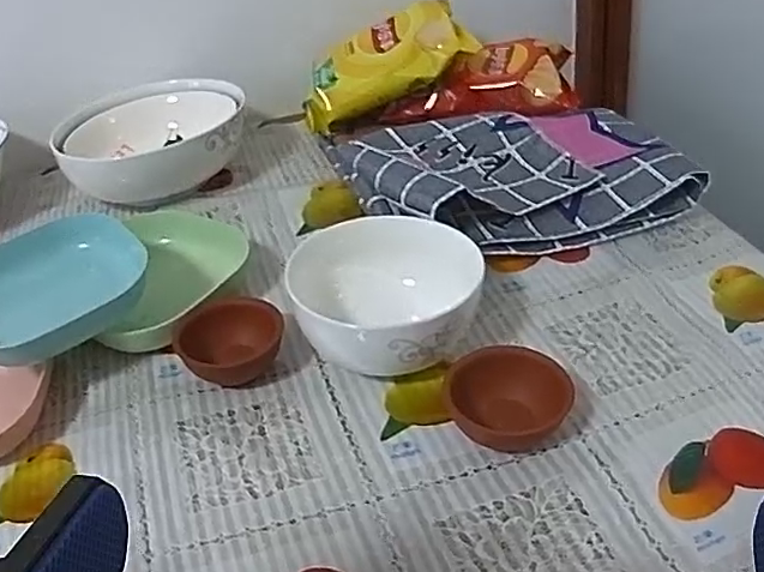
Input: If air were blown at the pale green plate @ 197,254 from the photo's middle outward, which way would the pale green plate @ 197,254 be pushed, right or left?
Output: Left
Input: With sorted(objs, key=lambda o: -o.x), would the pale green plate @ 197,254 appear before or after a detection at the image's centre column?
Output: After
